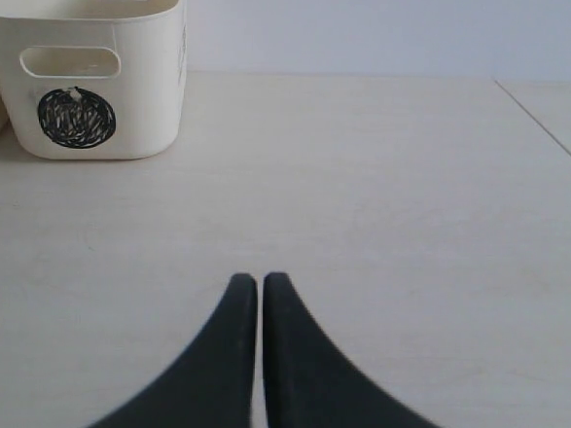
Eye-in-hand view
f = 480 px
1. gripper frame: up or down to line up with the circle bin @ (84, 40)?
up
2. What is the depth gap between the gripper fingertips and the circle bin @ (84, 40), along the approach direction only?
30.7 cm
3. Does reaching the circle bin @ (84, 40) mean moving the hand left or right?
left
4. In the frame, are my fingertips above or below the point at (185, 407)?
above
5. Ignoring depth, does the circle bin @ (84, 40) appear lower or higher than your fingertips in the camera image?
higher
